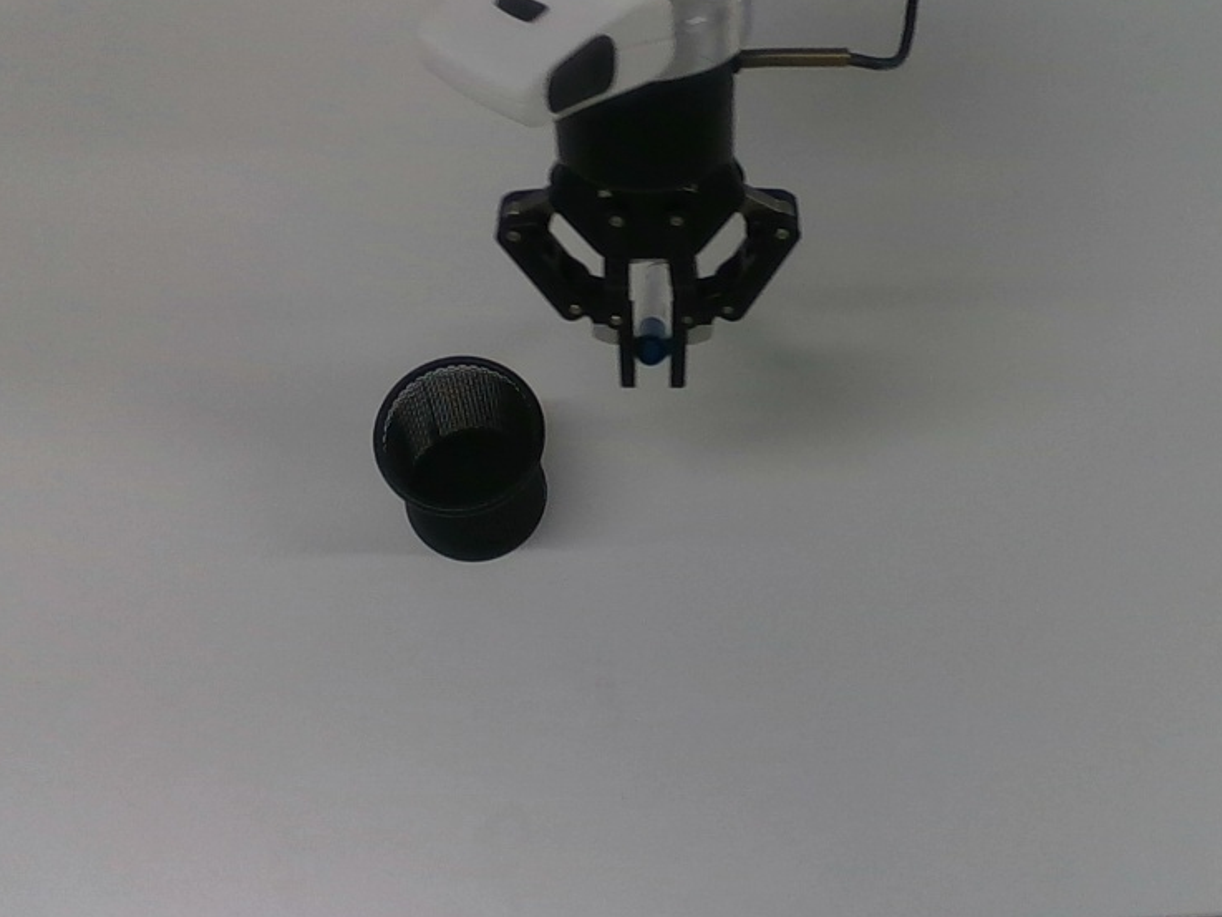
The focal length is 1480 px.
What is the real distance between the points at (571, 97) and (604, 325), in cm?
16.1
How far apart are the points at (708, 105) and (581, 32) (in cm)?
7.6
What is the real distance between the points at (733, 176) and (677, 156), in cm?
4.4
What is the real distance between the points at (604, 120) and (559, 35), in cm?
6.1
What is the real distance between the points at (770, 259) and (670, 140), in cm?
8.9
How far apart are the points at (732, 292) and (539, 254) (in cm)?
8.6
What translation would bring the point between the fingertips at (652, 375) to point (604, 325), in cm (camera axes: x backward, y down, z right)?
3.5, -2.3, -2.1
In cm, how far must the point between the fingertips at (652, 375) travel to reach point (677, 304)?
5.5
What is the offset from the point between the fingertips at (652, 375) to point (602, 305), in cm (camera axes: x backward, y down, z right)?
4.2, -3.2, -2.1
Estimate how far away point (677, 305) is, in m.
0.66
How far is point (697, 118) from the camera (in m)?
0.57
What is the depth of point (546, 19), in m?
0.52
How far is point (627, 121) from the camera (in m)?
0.57
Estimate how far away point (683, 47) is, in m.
0.54
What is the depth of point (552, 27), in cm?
51.7
